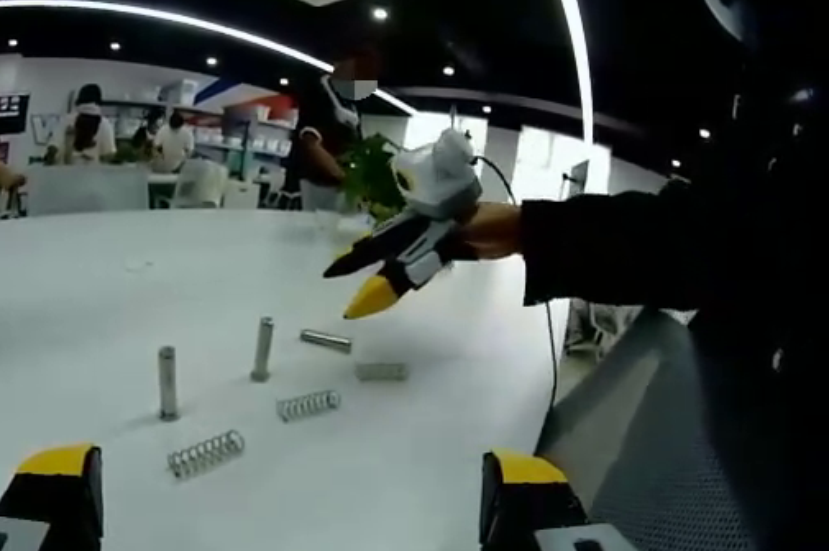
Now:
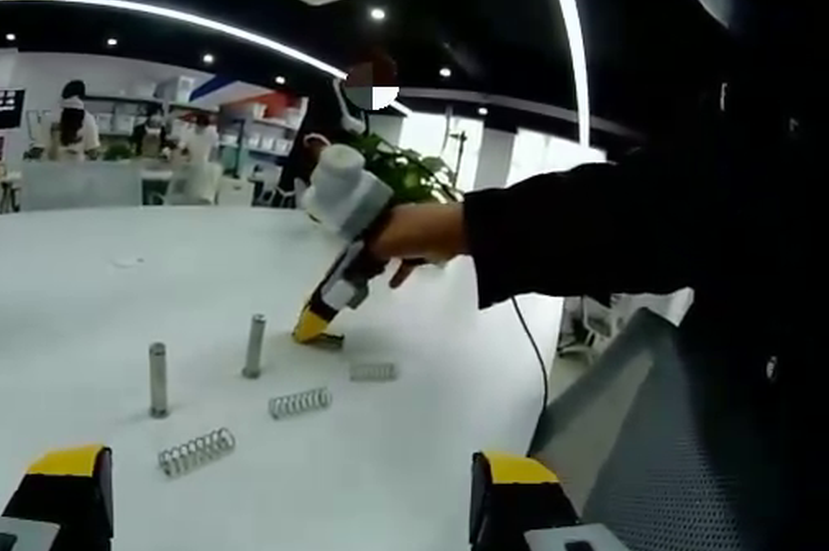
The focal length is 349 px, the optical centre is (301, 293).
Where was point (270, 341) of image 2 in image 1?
[278, 345]
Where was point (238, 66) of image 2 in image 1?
[242, 68]
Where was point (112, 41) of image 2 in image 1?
[115, 46]
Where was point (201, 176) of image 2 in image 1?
[207, 178]
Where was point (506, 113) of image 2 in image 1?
[510, 112]
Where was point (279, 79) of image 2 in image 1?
[283, 81]
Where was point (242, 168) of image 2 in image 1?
[247, 170]
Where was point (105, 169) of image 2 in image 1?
[111, 173]
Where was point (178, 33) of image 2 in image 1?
[180, 37]
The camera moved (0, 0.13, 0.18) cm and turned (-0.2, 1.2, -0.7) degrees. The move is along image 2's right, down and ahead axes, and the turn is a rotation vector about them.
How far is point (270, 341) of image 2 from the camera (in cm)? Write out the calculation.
In image 1: (278, 345)
Lens distortion: small
Without the rotation = (278, 345) rotated by (0.2, -1.2, 0.7) degrees = (270, 344)
Disparity in y = 344 - 341 = 3 px, too small to triangulate
Estimated depth ~ 37.3 cm
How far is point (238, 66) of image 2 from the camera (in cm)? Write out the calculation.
In image 1: (242, 68)
Lens distortion: too large to triangulate
Estimated depth ~ 419.9 cm
